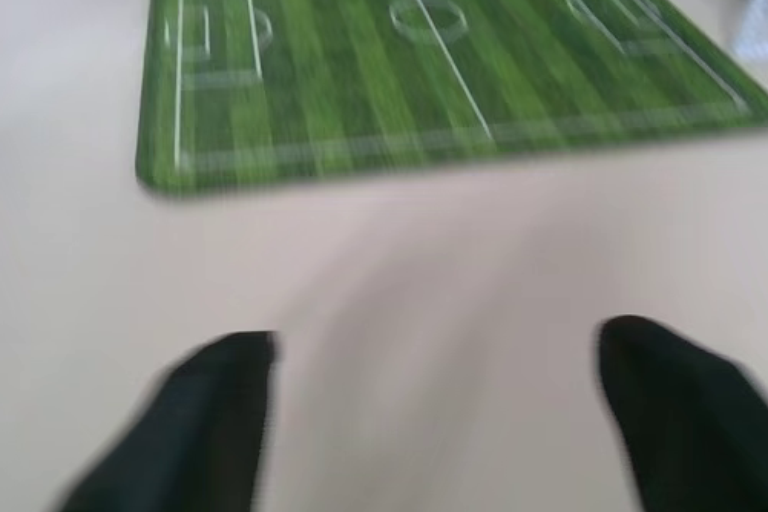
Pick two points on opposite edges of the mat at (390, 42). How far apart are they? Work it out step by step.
Real span ≈ 24.6 cm
Edges: (143, 71), (675, 9)
Span in the image = sqrt((675 - 143)^2 + (71 - 9)^2) = 536 px
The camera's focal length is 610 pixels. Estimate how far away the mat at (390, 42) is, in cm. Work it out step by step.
Depth = focal length * real span / span in the image = 610 * 24.6 / 536 = 28.0 cm
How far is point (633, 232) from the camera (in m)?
0.193
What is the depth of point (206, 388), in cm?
7.4
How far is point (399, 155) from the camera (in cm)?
21.3
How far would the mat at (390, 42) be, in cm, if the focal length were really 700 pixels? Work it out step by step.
Depth = focal length * real span / span in the image = 700 * 24.6 / 536 = 32.1 cm
